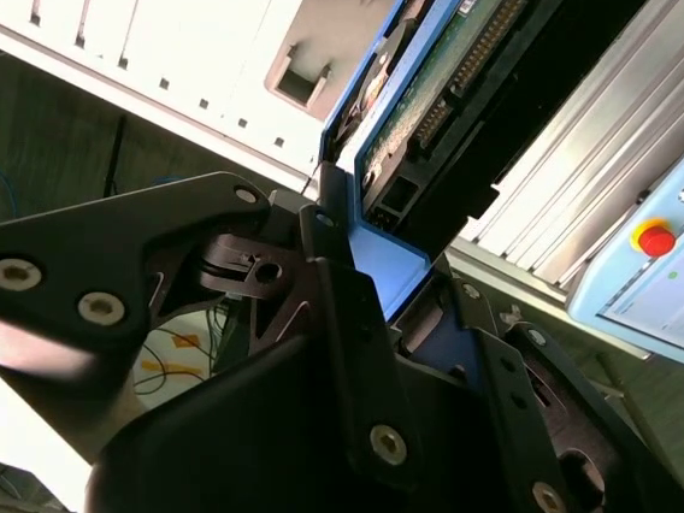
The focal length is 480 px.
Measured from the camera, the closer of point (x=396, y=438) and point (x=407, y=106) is point (x=396, y=438).
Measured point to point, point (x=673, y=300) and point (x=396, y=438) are 23 inches apart.
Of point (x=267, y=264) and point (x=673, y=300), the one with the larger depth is point (x=673, y=300).
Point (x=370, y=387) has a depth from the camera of 3 inches.
